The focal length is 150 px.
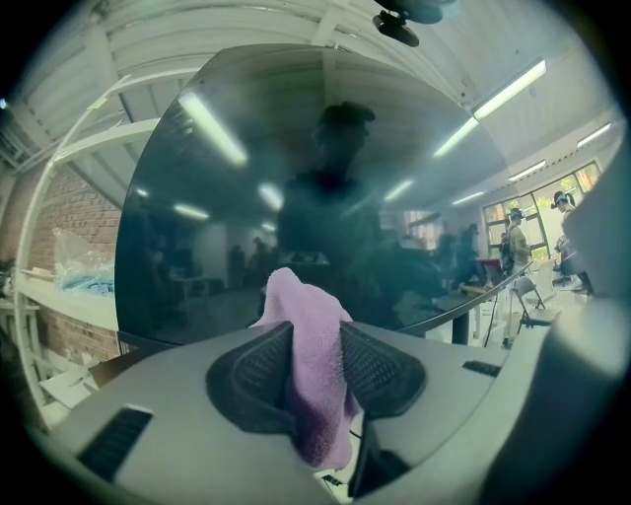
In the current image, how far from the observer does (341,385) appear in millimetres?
95

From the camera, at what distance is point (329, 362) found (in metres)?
0.098

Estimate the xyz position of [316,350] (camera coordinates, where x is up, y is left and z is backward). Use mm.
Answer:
(-75, -2, -100)

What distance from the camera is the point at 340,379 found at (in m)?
0.096

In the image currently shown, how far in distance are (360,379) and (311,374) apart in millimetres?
38

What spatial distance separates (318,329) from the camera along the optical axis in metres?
0.103

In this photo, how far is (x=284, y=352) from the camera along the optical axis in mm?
97

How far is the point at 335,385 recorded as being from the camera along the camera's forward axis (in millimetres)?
94

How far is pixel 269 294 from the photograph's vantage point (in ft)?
0.372

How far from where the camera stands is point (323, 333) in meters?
0.103

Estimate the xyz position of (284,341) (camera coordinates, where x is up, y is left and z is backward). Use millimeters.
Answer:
(-66, 21, -97)

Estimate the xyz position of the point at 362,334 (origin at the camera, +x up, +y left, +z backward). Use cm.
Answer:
(-5.3, -3.0, -8.4)

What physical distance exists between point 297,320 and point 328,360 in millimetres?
40

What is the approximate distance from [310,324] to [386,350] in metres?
0.058

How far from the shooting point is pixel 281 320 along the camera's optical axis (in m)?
0.109
